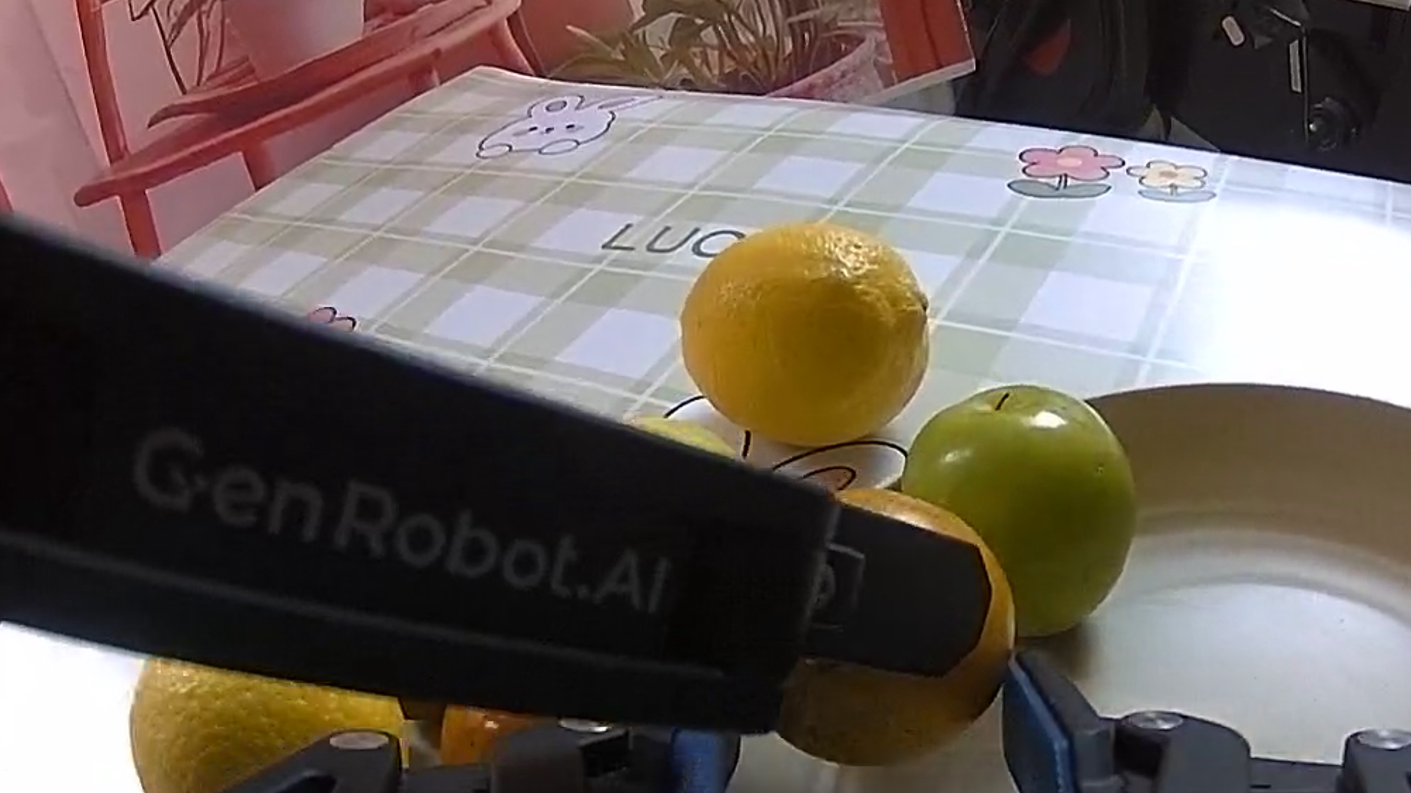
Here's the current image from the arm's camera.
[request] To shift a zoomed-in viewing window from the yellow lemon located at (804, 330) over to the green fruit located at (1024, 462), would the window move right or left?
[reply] Right.
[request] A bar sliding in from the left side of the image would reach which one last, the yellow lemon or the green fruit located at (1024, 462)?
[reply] The green fruit.
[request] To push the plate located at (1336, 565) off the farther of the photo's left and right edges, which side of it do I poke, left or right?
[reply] Right.
